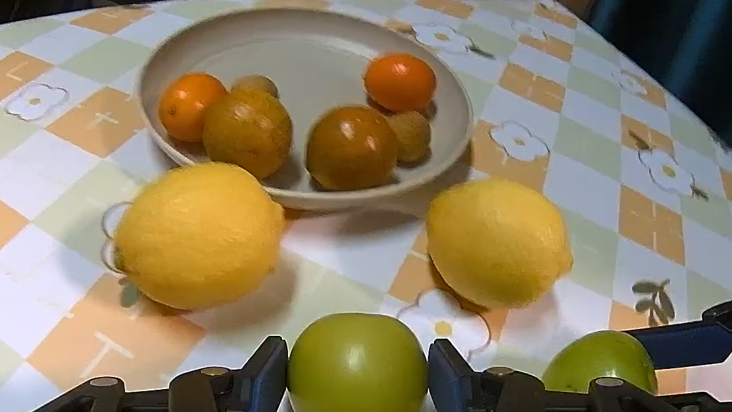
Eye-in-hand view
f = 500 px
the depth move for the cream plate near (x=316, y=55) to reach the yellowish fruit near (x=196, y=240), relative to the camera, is closer
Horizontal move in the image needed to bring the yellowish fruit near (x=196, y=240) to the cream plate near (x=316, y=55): right.
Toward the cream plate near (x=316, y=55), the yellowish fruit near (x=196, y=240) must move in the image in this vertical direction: up.
